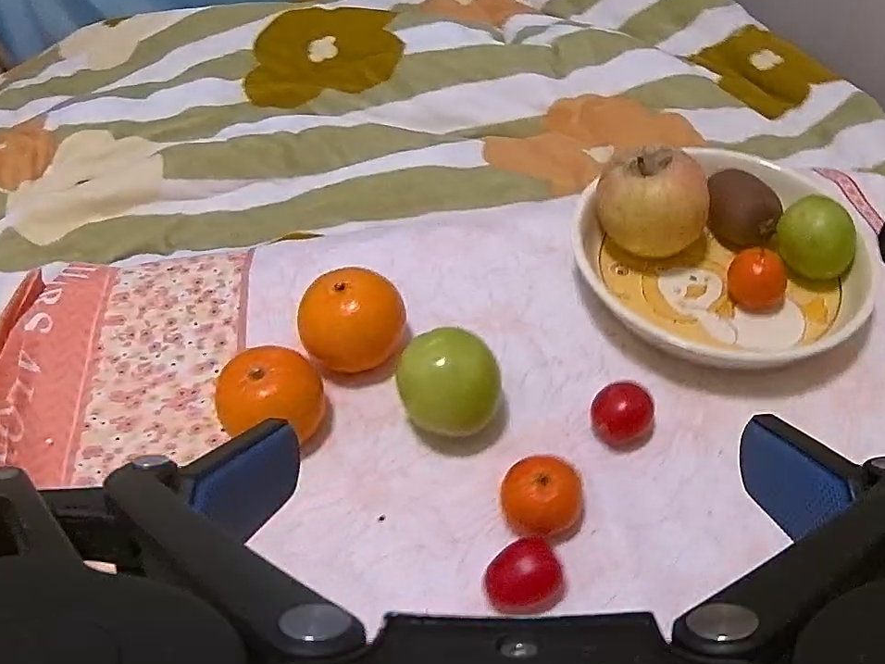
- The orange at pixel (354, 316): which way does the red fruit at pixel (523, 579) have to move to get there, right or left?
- Left.
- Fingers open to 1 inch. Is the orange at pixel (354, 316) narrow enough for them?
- No.
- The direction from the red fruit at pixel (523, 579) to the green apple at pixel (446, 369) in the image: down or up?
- Up.
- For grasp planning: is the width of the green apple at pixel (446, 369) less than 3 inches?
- Yes.
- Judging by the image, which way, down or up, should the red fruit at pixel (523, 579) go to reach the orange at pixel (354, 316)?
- Up.
